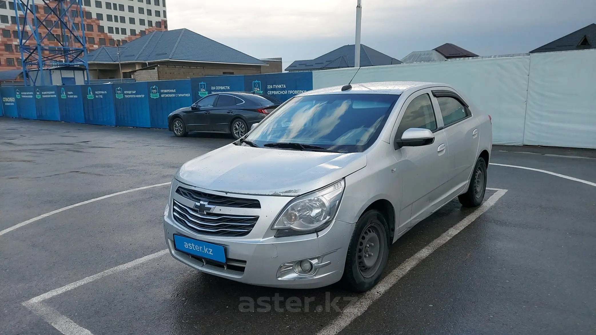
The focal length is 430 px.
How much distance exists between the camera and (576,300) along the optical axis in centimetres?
335

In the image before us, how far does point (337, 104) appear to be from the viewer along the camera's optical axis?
14.6 ft

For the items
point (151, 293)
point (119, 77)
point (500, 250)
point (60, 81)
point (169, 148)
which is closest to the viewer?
point (151, 293)

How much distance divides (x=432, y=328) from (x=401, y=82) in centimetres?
286

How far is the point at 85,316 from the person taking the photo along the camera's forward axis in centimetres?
334

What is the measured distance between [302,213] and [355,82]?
12026mm

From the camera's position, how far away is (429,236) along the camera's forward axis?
4828 millimetres

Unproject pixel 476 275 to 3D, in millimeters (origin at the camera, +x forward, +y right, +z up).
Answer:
(3826, 1576, -954)

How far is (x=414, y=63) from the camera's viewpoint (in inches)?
511

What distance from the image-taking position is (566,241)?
15.0 ft

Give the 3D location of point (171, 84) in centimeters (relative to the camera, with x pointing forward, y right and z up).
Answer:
(1914, -558, 365)

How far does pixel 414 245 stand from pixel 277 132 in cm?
186

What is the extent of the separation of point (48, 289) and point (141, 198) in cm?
314

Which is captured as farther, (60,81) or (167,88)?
(60,81)

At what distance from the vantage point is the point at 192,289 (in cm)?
374

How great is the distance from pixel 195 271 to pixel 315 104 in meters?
2.08

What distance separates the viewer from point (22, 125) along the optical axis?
2489cm

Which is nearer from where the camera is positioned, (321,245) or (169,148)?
(321,245)

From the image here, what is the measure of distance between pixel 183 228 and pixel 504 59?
1104 centimetres

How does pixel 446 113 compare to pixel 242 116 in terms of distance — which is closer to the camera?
pixel 446 113

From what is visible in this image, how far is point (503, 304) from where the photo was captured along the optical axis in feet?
10.9

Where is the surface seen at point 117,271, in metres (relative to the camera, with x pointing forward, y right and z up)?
(4.15, -1.72, -0.99)

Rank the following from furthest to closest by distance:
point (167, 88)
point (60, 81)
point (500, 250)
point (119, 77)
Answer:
1. point (119, 77)
2. point (60, 81)
3. point (167, 88)
4. point (500, 250)
